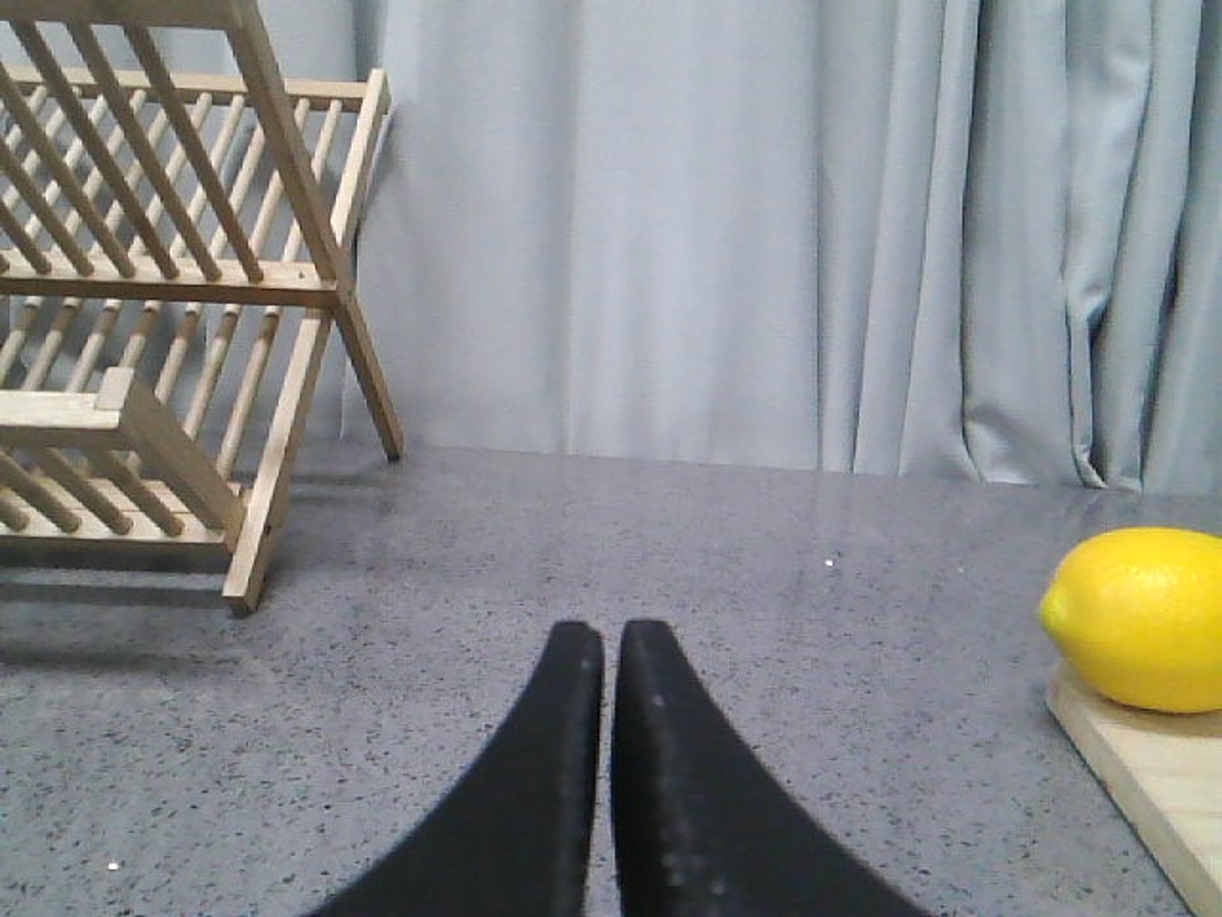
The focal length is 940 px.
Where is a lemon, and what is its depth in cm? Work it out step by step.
Position in the image: (1131, 610)
Edge pixels: (1130, 528), (1130, 703)
Size in pixels = 703 - 528 = 175 px
True size ≈ 6.1 cm
Depth = focal length · true size / size in pixels = 940 · 6.1 / 175 = 32.8 cm
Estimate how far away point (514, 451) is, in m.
0.736
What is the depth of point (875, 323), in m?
0.690
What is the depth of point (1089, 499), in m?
0.670
